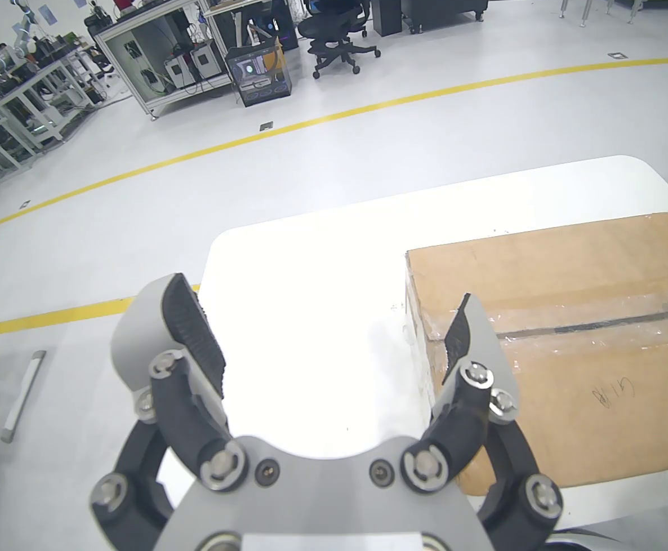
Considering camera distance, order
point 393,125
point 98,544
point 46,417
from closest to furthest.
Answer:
point 98,544, point 46,417, point 393,125

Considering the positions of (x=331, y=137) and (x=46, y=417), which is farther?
(x=331, y=137)

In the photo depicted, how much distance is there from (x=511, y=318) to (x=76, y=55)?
629.2 cm

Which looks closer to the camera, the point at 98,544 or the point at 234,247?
the point at 234,247

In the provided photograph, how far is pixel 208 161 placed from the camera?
2.12 metres

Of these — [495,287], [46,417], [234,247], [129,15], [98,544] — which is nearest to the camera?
[495,287]

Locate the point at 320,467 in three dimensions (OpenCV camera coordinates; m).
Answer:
(-0.003, 0.044, 0.059)

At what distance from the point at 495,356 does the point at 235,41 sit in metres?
3.43

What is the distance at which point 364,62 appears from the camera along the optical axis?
2.59 meters

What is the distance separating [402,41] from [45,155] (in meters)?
4.58

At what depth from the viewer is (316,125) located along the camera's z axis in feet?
6.85

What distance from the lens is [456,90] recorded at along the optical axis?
1998 mm

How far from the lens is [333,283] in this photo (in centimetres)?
52.1

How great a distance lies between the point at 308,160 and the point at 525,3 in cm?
356.2

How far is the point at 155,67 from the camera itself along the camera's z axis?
8.516 feet

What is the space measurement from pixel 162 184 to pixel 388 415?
240.3cm

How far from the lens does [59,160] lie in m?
2.91

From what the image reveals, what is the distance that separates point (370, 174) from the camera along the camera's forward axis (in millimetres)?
1644

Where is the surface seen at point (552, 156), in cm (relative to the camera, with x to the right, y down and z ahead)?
(120.2, -65.3, 145.3)

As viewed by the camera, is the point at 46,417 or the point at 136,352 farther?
the point at 46,417

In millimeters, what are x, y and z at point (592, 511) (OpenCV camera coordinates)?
(302, 273, 272)

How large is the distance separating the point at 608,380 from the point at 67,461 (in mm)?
1734

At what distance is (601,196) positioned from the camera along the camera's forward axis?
50.2cm
